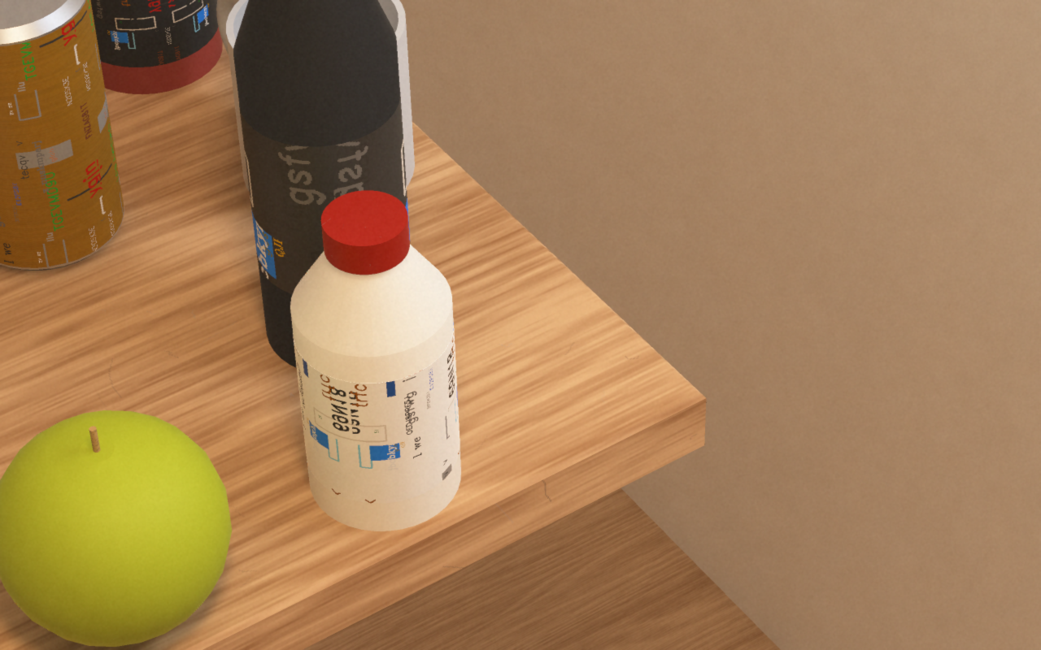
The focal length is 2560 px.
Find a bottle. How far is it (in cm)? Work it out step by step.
Pixel: (376, 370)
Edge pixels: (297, 366), (455, 355)
Apparent size = √((455 − 297)² + (366 − 355)²) = 158 px
True size ≈ 5.6 cm
Depth = focal length × true size / apparent size = 2560 × 5.6 / 158 = 90.7 cm
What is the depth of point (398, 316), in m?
0.89
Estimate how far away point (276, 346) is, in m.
1.02
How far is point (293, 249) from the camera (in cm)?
96.9
